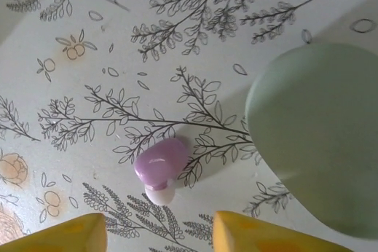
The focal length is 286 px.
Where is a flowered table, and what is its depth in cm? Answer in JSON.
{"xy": [271, 1], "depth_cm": 9.6}
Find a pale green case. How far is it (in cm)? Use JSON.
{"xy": [321, 140], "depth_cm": 7.6}
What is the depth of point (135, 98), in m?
0.117
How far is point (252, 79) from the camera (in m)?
0.102
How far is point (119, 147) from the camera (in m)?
0.123
